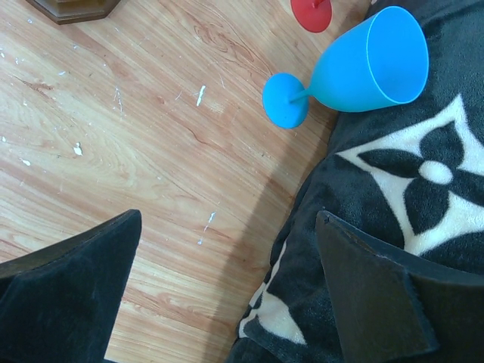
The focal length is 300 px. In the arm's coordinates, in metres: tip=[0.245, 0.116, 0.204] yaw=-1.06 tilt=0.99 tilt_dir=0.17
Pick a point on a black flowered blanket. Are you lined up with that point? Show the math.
Black flowered blanket: pixel (401, 173)
Spot straight below the gripper: (151, 203)
Error right in the image ≈ 0.180 m
Error up in the image ≈ 0.030 m
Image right, in the arm's axes = (cos(yaw), sin(yaw)) = (cos(-1.06), sin(-1.06)) = (0.489, -0.872)
Image up, in the arm's axes = (-sin(yaw), cos(yaw)) = (0.872, 0.489)
Move = error right × image right + error up × image up = 0.180 × (0.489, -0.872) + 0.030 × (0.872, 0.489) = (0.114, -0.142) m
Goal = tip + move = (0.245, 0.116) + (0.114, -0.142) = (0.359, -0.026) m
Length of the move = √(0.114² + (-0.142)²) = 0.182 m
Lined up (within 0.02 m)? 0.182 ≥ 0.02, so no
